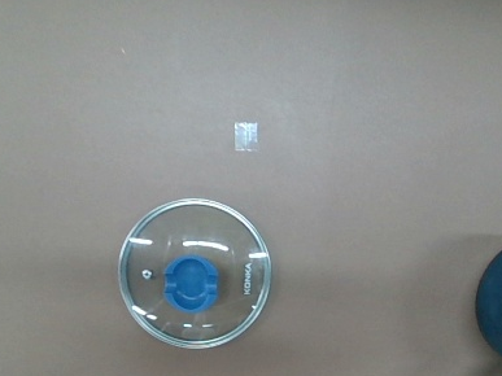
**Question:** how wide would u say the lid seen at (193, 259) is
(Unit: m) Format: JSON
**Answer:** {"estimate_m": 0.17}

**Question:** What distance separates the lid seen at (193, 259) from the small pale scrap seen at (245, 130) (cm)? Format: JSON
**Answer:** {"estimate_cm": 16}

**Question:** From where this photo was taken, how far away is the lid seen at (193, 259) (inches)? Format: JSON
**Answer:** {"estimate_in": 20}

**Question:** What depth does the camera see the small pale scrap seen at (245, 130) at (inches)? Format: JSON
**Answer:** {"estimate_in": 22}

